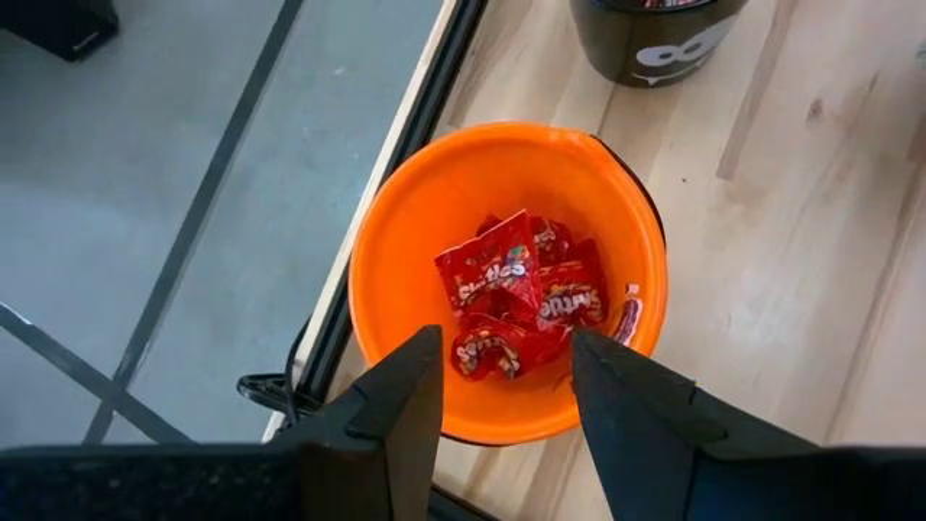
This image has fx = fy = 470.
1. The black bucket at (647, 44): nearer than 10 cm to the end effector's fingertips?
no
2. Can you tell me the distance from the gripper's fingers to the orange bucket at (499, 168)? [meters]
0.190 m
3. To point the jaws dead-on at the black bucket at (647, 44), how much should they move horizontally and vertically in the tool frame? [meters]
right by 0.106 m, up by 0.087 m
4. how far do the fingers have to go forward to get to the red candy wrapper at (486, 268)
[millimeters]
194 mm
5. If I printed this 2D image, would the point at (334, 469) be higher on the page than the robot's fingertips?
no
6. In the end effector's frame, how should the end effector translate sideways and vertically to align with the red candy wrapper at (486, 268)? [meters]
right by 0.002 m, down by 0.052 m
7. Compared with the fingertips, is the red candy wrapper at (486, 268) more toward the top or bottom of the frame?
top
